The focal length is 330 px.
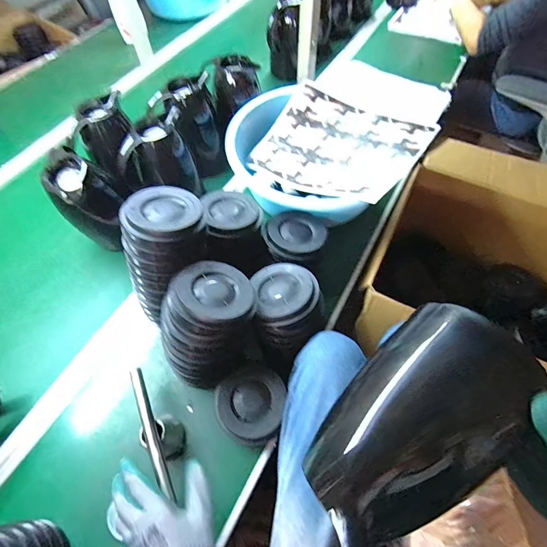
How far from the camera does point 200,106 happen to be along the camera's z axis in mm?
720

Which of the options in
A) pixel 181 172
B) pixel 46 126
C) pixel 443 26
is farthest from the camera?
pixel 443 26

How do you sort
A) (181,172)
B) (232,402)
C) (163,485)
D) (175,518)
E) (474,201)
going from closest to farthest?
(175,518), (163,485), (232,402), (181,172), (474,201)

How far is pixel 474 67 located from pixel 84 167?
1.374m

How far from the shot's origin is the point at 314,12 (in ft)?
2.373

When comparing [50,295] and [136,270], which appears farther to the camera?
[50,295]

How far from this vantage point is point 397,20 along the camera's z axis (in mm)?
1264

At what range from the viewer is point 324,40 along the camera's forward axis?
1.122 meters

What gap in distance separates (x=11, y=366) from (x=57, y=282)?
178 mm

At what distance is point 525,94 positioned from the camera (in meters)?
1.102

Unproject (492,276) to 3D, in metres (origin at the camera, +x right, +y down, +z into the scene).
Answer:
(0.618, 0.009, 0.925)

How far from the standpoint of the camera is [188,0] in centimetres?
127.2

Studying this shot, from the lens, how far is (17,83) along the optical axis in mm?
941

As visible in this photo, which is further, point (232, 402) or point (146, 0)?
point (146, 0)

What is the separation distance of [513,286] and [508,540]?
0.699m

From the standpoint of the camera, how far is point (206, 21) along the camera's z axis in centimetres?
129.7

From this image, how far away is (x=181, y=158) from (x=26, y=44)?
1456 mm

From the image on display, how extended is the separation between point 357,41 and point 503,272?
875 millimetres

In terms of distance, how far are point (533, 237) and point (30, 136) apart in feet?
4.654

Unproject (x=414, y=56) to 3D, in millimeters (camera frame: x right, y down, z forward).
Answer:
(478, -736, 1109)

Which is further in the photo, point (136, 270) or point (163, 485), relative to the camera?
point (136, 270)

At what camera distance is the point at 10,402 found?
1.859ft

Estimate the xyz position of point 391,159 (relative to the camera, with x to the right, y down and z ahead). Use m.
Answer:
(0.238, -0.229, 0.659)
